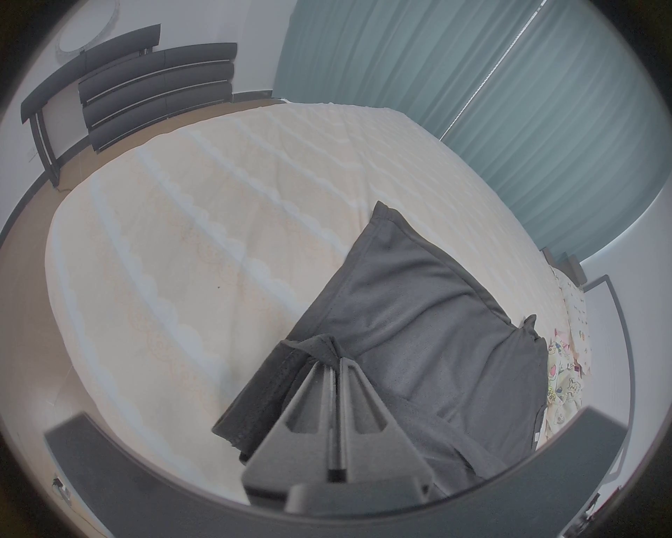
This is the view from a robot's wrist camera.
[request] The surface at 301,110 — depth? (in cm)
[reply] approx. 35 centimeters
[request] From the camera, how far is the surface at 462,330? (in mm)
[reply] approx. 189 millimeters
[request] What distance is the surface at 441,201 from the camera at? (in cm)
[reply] approx. 35 centimeters
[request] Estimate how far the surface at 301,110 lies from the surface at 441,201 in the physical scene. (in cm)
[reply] approx. 39 centimeters
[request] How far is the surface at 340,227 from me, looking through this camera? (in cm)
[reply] approx. 20 centimeters
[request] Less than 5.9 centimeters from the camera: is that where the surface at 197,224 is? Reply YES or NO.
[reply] NO
